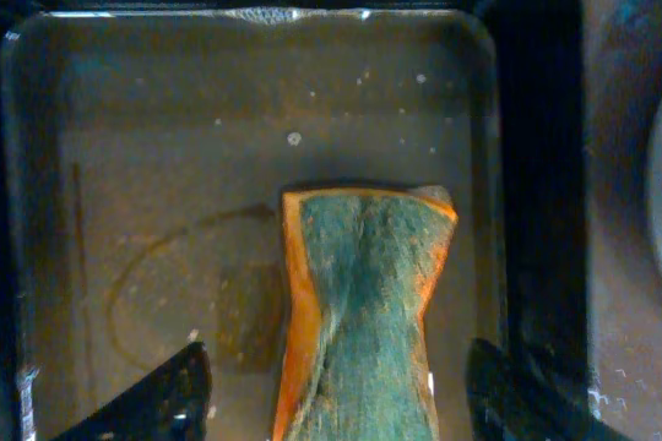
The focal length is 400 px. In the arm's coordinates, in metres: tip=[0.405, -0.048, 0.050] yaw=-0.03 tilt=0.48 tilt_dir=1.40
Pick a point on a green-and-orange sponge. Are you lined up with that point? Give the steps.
Green-and-orange sponge: at (363, 305)
Going straight down, the gripper lands at: (332, 336)
Offset right in the picture ≈ 0.009 m
Offset up in the picture ≈ 0.009 m
Picture right, in the arm's axes = (cos(yaw), sin(yaw)) = (cos(-0.03), sin(-0.03)) = (1.000, -0.030)
Picture up, in the arm's axes = (-sin(yaw), cos(yaw)) = (0.030, 1.000)
Move = offset right × picture right + offset up × picture up = 0.009 × (1.000, -0.030) + 0.009 × (0.030, 1.000) = (0.009, 0.009) m
New position = tip + move = (0.405, -0.048) + (0.009, 0.009) = (0.414, -0.039) m
Distance to move = √(0.009² + 0.009²) = 0.013 m
Lined up (within 0.02 m)? 0.013 < 0.02, so yes
